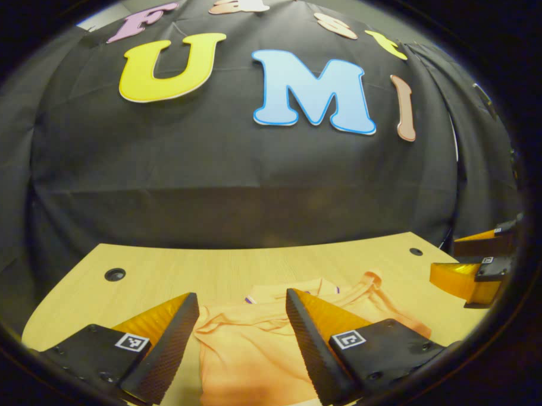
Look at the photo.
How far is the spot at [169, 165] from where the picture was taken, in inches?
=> 17.0
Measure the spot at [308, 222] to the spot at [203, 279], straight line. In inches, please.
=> 13.0
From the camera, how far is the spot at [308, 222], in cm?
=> 53.7
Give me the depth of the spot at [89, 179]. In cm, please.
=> 37.8
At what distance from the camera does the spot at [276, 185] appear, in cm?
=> 49.0
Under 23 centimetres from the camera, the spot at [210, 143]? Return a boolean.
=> false
